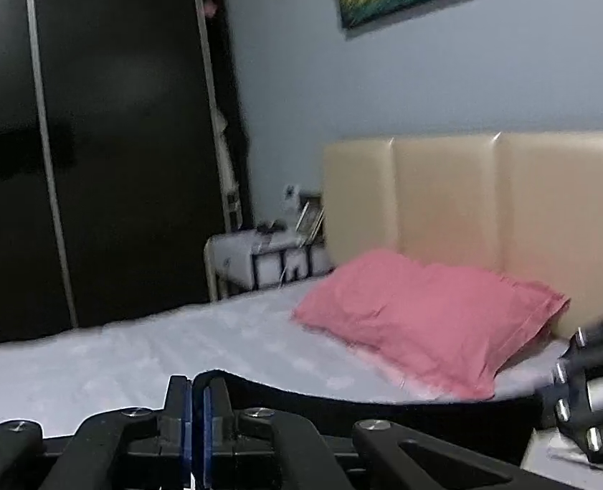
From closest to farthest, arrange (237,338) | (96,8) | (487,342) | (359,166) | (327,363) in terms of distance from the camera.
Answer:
(487,342) → (327,363) → (237,338) → (359,166) → (96,8)

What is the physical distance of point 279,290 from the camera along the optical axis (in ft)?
6.64

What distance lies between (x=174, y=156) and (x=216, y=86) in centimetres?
46.2

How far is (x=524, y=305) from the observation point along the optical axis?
122.7 centimetres

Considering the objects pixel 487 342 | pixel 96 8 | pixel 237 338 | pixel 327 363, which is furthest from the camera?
pixel 96 8

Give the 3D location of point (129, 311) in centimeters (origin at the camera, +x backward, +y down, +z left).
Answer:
(-264.4, 34.7, 88.5)

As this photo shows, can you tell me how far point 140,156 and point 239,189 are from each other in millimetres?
590

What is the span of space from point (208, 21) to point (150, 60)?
0.42m

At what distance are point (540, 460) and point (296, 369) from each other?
662 millimetres

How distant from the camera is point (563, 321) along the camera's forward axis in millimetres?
1262

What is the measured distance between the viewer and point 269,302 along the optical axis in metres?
1.88

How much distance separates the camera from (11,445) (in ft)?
0.25

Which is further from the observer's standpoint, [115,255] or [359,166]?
[115,255]

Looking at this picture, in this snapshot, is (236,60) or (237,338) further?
(236,60)

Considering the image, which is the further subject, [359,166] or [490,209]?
[359,166]

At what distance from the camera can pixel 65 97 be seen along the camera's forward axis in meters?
2.36

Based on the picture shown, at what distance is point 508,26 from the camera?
4.370 ft

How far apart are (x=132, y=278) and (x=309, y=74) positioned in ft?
4.42

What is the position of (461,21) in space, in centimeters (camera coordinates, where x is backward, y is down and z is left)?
(-147.2, -66.5, -50.8)

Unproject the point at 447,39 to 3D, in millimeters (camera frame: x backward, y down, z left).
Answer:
(-1546, -635, -479)

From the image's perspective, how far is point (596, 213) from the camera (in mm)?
1143

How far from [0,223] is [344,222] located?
5.297 ft

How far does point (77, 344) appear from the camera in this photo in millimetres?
1550
